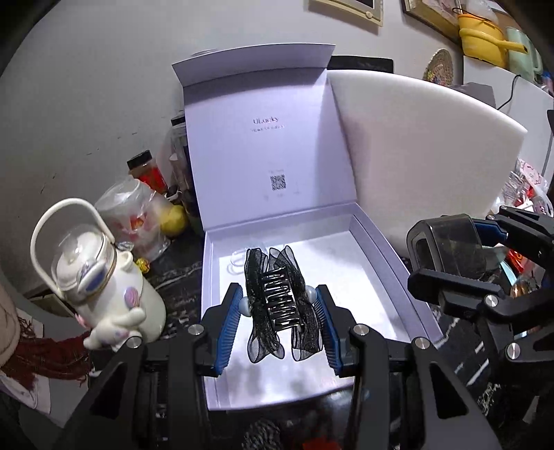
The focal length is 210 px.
Measured from the camera, the point at (328, 117) is 0.266 metres away.
The point at (191, 95) is at a depth of 0.241 metres.
Looking at the point at (248, 274) and the point at (109, 247), the camera sits closer to the point at (248, 274).
Comparing how far the point at (212, 345) and the point at (257, 304) are from the camera, the farther is the point at (257, 304).
The point at (449, 268) sits 0.083 metres from the camera.
The point at (212, 345) lies at a distance from the point at (449, 268) of about 0.118 metres.
Straight-line distance, the point at (257, 304) to the point at (109, 247): 0.170 metres.
